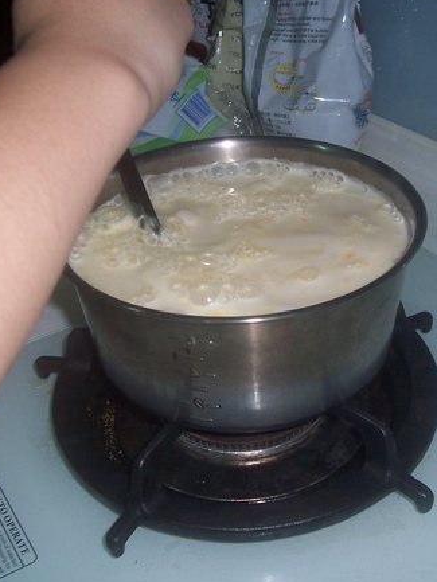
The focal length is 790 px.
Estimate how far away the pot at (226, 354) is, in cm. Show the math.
Edge pixels: (65, 275), (404, 275)
Real span ≈ 20.5 cm
Apparent span = 404 - 65 = 339 px
Distance from the camera = focal length × real span / apparent span = 790 × 20.5 / 339 = 47.8 cm
